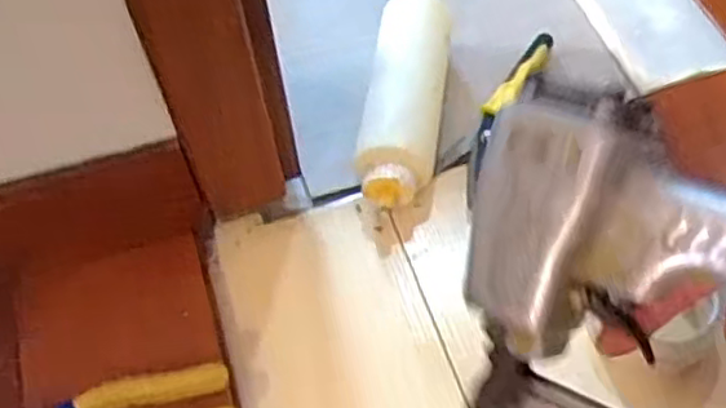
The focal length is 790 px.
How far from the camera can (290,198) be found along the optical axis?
63.1 centimetres

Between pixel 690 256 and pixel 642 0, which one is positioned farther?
pixel 642 0

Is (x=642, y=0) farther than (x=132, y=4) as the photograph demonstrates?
Yes

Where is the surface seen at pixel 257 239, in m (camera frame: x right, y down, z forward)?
(-0.080, 0.027, 0.620)

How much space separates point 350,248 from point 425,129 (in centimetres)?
11.0

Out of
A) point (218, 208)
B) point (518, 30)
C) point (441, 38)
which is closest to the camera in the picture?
point (218, 208)

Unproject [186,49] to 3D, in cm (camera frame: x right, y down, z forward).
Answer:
(-10.6, -9.4, 48.8)

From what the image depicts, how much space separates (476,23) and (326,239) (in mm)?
263

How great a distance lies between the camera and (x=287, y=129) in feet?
1.908

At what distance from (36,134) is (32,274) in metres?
0.097

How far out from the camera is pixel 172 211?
57.9 cm

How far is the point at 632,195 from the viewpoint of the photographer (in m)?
0.294

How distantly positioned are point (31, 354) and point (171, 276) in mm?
104

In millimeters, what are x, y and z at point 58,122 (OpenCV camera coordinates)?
(-209, -58, 570)

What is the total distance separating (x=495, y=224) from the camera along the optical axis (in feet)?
1.041

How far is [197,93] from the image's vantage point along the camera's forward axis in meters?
0.517

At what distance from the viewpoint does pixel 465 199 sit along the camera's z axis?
0.637m

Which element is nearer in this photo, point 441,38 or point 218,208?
point 218,208

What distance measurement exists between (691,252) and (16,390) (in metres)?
0.475

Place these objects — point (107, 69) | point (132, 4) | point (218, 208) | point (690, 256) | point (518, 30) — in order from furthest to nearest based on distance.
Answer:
1. point (518, 30)
2. point (218, 208)
3. point (107, 69)
4. point (132, 4)
5. point (690, 256)

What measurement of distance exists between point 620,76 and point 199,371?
1.398 ft

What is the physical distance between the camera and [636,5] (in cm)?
70.6

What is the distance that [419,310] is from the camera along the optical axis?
597 mm
